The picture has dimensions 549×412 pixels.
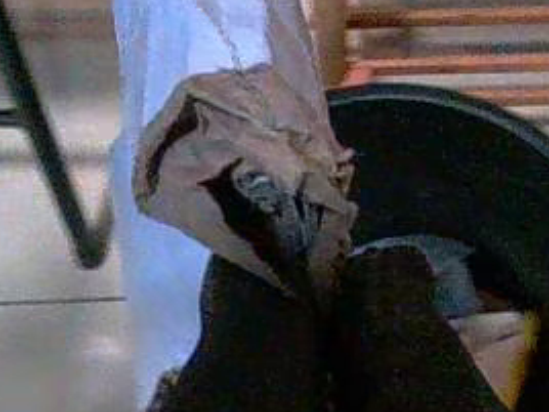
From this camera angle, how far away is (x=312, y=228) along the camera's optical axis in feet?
0.268

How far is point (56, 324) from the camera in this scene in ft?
2.170

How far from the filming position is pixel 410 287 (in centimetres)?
7.9

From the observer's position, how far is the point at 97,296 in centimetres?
66.5

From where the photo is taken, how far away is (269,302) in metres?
0.076

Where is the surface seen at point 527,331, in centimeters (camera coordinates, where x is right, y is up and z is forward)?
(15.7, -7.8, 51.0)

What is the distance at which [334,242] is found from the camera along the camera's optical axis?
83 mm

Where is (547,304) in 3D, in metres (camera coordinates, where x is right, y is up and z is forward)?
(0.166, -0.061, 0.501)

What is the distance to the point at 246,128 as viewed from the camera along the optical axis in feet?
0.272

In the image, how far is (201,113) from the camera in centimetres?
8.3

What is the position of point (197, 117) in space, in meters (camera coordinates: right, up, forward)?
(-0.008, 0.009, 0.083)

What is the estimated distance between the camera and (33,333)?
2.170ft
